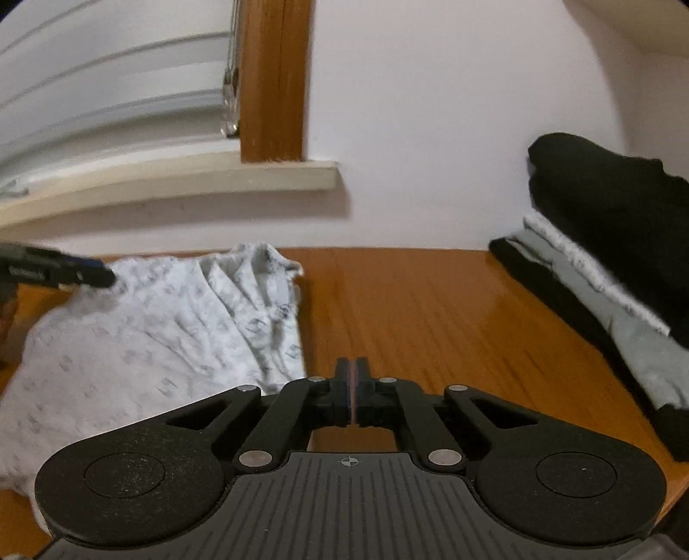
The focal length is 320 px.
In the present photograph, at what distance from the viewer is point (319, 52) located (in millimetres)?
291

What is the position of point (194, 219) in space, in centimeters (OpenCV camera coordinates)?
(-20.0, -8.7, 36.3)

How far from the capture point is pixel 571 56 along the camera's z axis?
30.7cm

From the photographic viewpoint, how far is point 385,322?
0.908 ft

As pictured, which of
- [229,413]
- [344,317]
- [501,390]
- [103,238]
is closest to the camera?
[229,413]

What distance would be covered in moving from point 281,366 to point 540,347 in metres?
0.22

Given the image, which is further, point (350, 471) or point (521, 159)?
point (521, 159)

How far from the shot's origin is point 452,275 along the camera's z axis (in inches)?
14.44

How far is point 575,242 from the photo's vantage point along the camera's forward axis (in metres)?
0.34

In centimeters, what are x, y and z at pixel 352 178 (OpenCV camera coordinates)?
(-0.1, -13.2, 37.3)

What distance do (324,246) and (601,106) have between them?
513 millimetres

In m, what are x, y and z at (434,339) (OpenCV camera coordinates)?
(0.067, 0.042, 0.260)

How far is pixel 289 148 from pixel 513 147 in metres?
0.30

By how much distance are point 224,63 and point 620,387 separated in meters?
0.58

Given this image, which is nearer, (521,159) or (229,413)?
(229,413)

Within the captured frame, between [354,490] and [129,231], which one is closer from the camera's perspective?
[354,490]

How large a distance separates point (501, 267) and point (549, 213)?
4.17 inches

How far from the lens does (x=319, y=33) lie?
0.913ft

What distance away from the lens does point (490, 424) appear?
0.220ft

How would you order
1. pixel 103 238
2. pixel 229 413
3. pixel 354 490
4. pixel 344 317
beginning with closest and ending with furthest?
pixel 354 490 → pixel 229 413 → pixel 344 317 → pixel 103 238

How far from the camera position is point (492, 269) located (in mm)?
391

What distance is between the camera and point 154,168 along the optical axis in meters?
0.32

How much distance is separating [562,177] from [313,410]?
0.39 m
